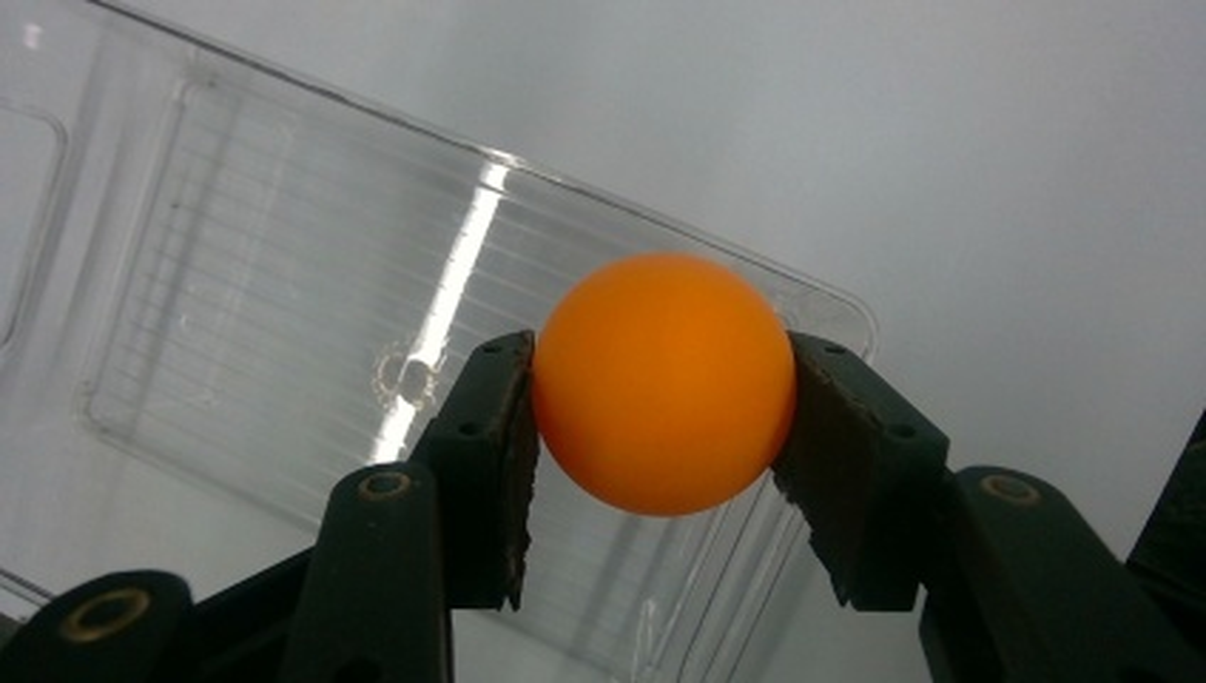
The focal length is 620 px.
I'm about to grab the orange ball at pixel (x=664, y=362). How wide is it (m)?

0.035m

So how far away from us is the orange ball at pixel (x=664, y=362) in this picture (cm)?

7.5cm

